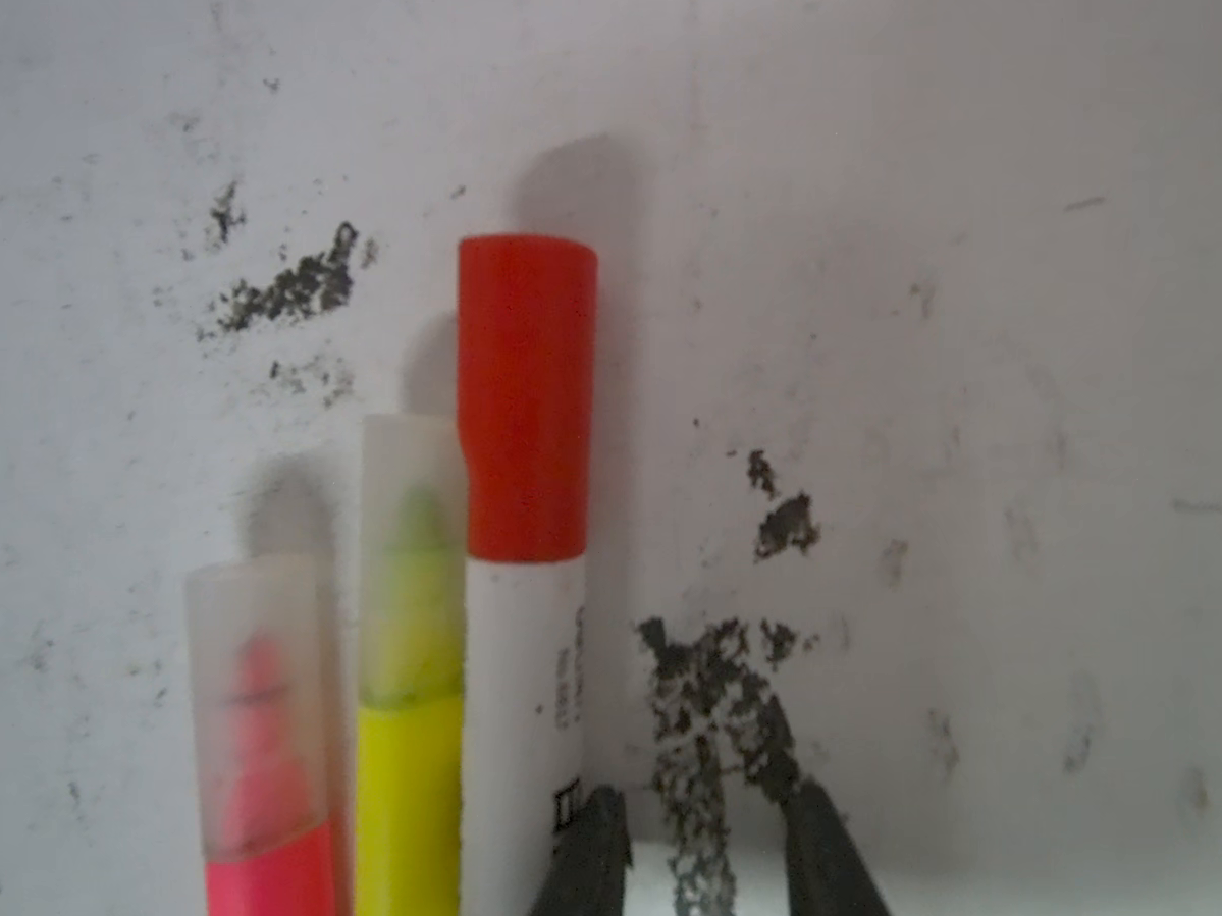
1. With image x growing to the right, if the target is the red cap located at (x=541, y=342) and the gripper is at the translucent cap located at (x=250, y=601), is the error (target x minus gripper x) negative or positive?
positive
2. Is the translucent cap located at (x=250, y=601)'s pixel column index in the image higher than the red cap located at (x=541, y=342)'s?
no
